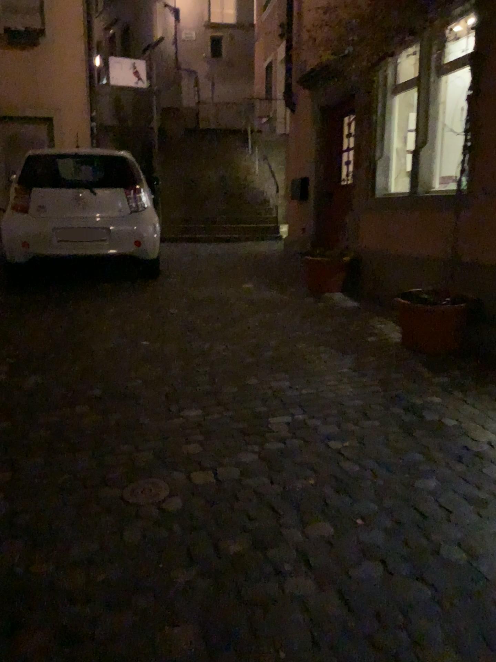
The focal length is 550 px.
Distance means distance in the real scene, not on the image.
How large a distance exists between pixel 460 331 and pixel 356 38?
91.9 inches

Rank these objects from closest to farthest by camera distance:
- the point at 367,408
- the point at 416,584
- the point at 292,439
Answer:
the point at 416,584 < the point at 292,439 < the point at 367,408

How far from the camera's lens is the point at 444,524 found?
2.00 m

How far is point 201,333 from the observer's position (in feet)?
13.9

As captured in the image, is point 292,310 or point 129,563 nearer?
point 129,563

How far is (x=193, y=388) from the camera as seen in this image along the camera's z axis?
3248 millimetres

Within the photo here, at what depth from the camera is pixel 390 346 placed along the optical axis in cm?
397

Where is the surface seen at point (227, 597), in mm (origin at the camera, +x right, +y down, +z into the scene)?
(-60, 837, 1687)

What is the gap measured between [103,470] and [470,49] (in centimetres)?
359

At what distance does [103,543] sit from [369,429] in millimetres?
1392

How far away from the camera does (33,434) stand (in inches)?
107

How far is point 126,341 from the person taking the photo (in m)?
4.08

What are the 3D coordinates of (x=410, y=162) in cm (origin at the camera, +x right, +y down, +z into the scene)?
(141, -138, 474)

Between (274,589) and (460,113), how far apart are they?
3.51 meters

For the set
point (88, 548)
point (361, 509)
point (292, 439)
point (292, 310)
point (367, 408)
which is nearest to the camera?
point (88, 548)

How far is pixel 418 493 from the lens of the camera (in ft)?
7.19

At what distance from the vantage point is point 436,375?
3432 millimetres

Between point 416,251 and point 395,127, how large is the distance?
3.88 feet

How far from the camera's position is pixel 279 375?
11.3 feet

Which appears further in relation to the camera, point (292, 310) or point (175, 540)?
point (292, 310)

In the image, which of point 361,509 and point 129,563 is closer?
point 129,563

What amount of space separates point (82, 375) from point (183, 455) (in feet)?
4.02

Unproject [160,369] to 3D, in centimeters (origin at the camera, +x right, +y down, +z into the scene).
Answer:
(-56, 29, 353)
